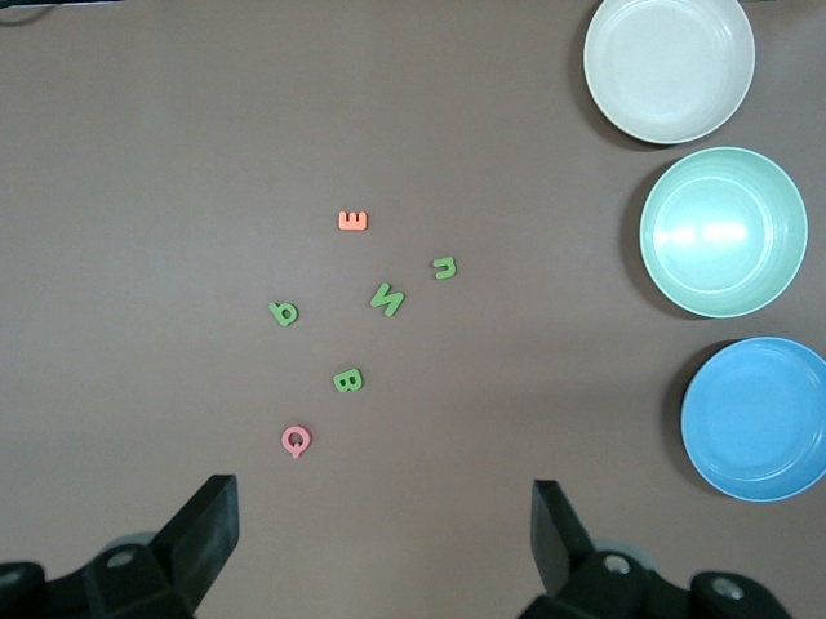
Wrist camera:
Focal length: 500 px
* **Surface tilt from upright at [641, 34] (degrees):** 90 deg
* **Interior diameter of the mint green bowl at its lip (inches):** 7.2 in
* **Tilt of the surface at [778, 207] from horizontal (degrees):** 39 deg
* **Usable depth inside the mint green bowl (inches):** 0.8 in
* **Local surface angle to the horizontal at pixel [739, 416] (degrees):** 1 deg
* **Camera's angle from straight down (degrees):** 2 deg
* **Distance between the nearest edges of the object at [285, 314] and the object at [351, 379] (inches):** 3.3 in
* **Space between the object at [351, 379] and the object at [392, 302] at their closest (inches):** 2.9 in
